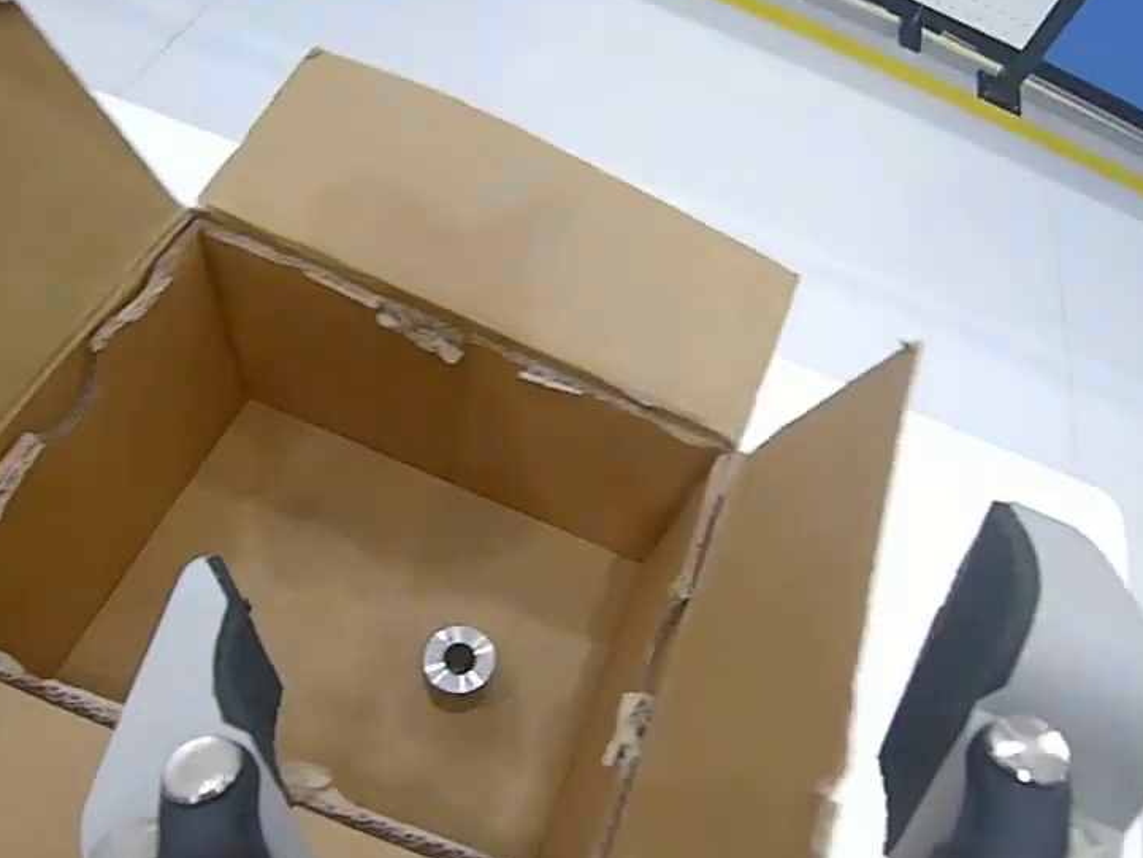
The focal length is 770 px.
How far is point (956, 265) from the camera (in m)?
1.820
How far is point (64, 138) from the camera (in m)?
0.311
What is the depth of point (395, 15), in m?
1.654
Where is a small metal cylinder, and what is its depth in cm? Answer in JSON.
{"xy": [457, 658], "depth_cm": 45.9}
